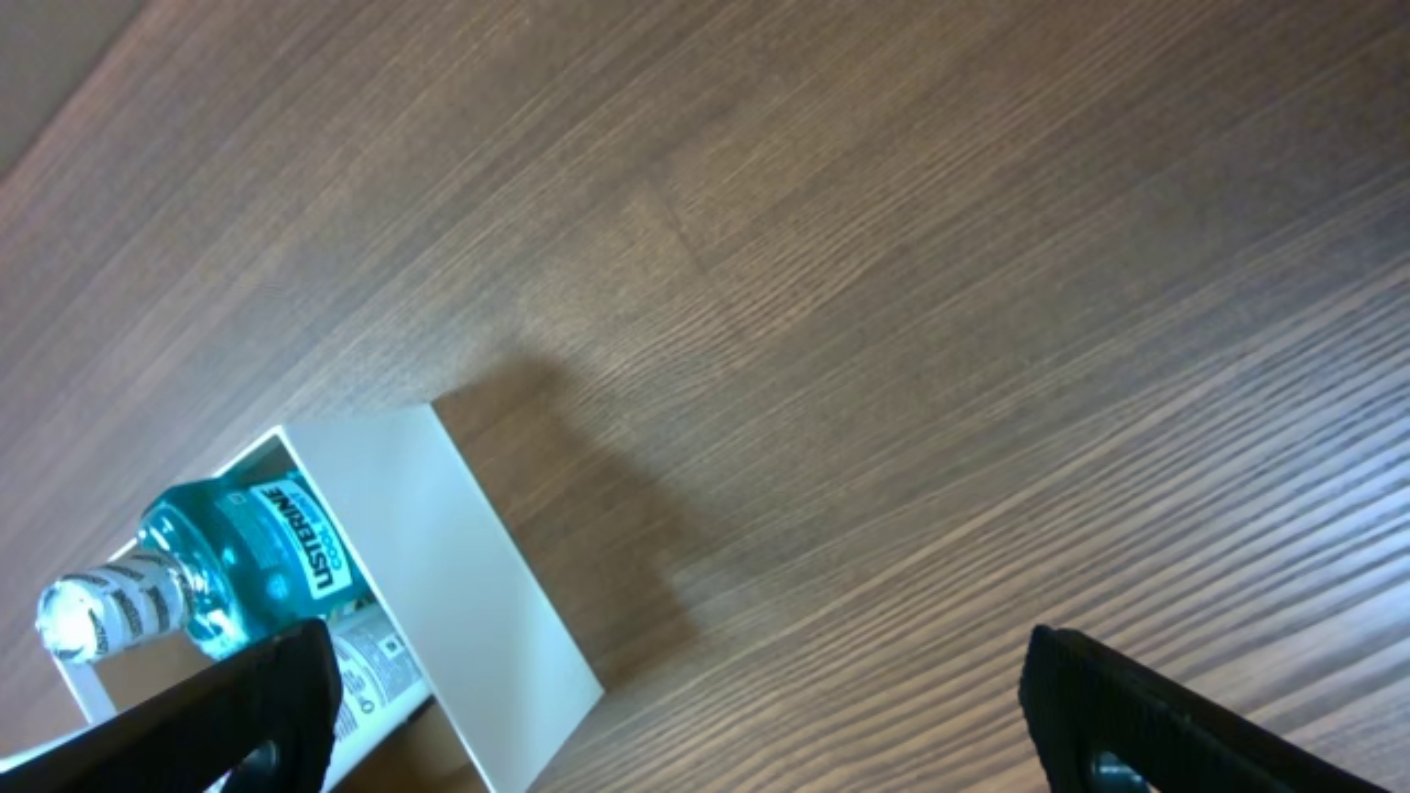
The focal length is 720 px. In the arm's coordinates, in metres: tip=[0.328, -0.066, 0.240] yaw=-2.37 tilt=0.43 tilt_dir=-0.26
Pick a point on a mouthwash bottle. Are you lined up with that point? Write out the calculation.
Mouthwash bottle: at (236, 569)
Going straight down, the gripper lands at: (824, 436)
Gap right in the picture ~ -0.212 m
Gap up in the picture ~ -0.044 m
Picture right, in the arm's axes = (cos(yaw), sin(yaw)) = (cos(-2.37), sin(-2.37)) = (-0.717, -0.697)
Picture up, in the arm's axes = (-sin(yaw), cos(yaw)) = (0.697, -0.717)
Move = gap right * picture right + gap up * picture up = -0.212 * (-0.717, -0.697) + (-0.044) * (0.697, -0.717) = (0.121, 0.179) m
New position = tip + move = (0.328, -0.066) + (0.121, 0.179) = (0.449, 0.113) m
Length of the move = sqrt(0.121**2 + 0.179**2) = 0.216 m
Lined up (within 0.02 m)? 0.216 >= 0.02, so no
